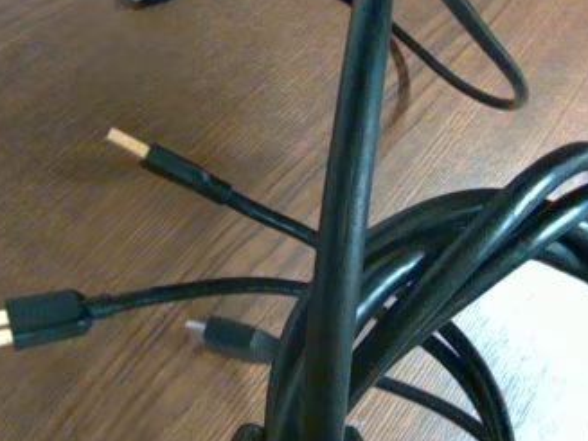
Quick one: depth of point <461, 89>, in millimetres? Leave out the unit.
348
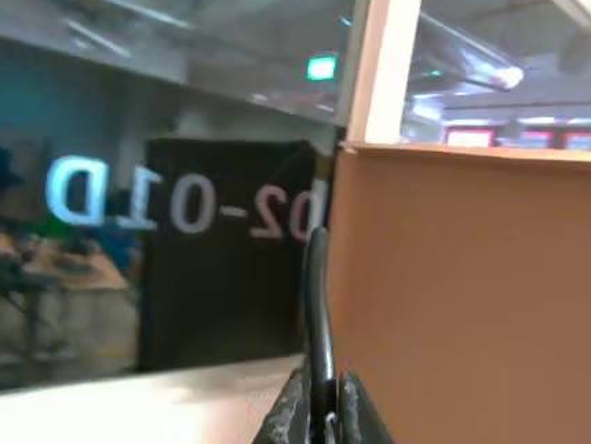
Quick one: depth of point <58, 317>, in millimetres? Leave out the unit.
429
